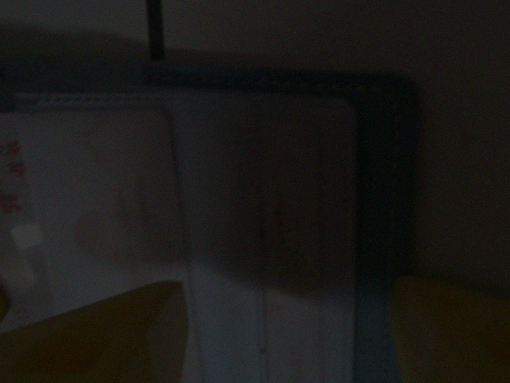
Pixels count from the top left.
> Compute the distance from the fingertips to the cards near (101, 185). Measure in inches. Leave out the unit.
2.1
